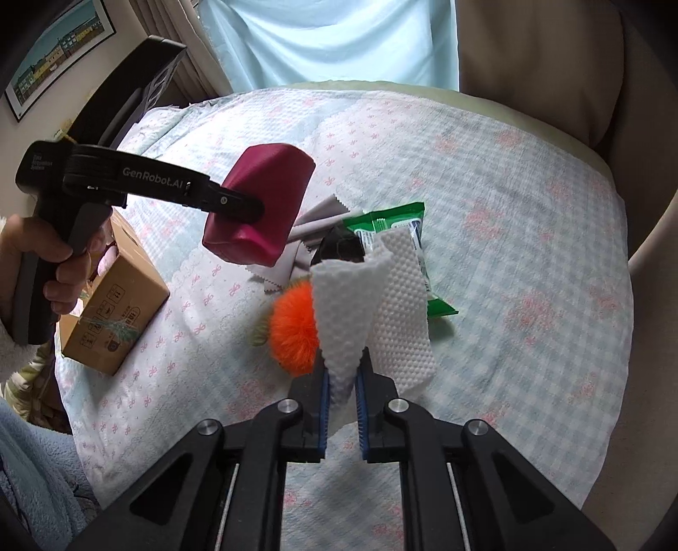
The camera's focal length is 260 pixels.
Operator: Could you work out the distance between the spot at x=332, y=456 and the spot at x=264, y=279?
(A) 187 mm
(B) 116 mm
Robot: (A)
Operator: Which would the camera see as farther away: the spot at x=264, y=279 or the spot at x=526, y=417?
(A) the spot at x=264, y=279
(B) the spot at x=526, y=417
Robot: (A)
Operator: Give me the depth of the spot at x=278, y=182.
(A) 24 mm
(B) 91 mm
(C) 47 mm
(D) 178 mm
Robot: (D)
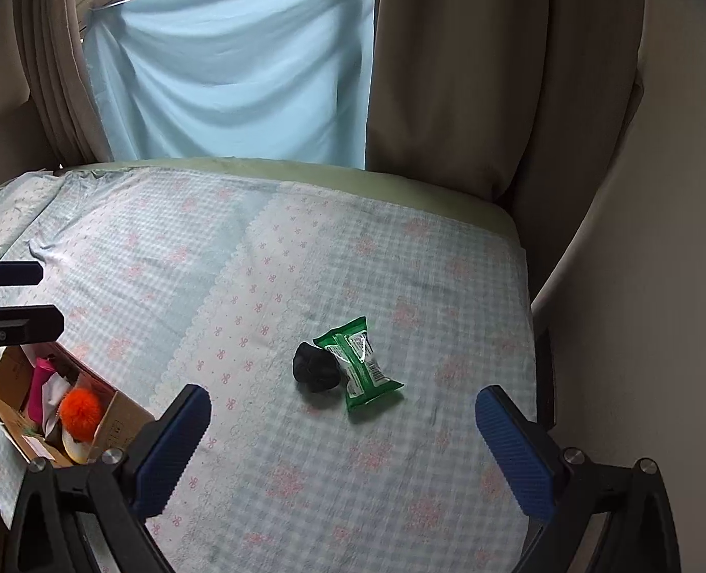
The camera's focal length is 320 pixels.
Operator: Could you work out the distance between the spot at x=390, y=66 and the spot at x=365, y=502?
(A) 205 mm
(B) 756 mm
(C) 107 mm
(D) 394 mm
Robot: (B)
Operator: Which would the camera see as farther away: the spot at x=254, y=62 or the spot at x=575, y=209?
(A) the spot at x=575, y=209
(B) the spot at x=254, y=62
Robot: (B)
Operator: Give me the depth of the spot at x=478, y=253.
(A) 1047 mm
(B) 560 mm
(C) 300 mm
Robot: (B)
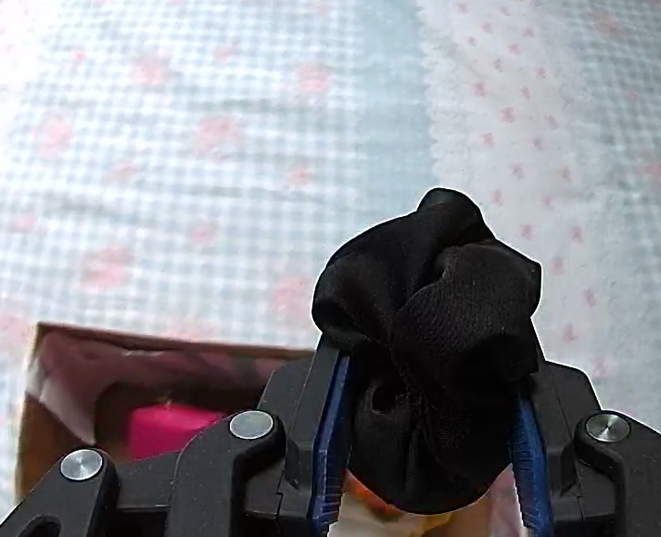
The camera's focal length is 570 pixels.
Operator: Could you work out the distance between the spot at x=325, y=406 and the spot at x=324, y=155?
(A) 223 mm
(B) 435 mm
(C) 849 mm
Robot: (B)
Operator: Which would the camera see as farther away: the spot at x=325, y=406 or the spot at x=50, y=349?
(A) the spot at x=325, y=406
(B) the spot at x=50, y=349
Robot: (B)
Operator: Give me the depth of the spot at x=324, y=155.
(A) 990 mm
(B) 506 mm
(C) 1936 mm
Robot: (B)
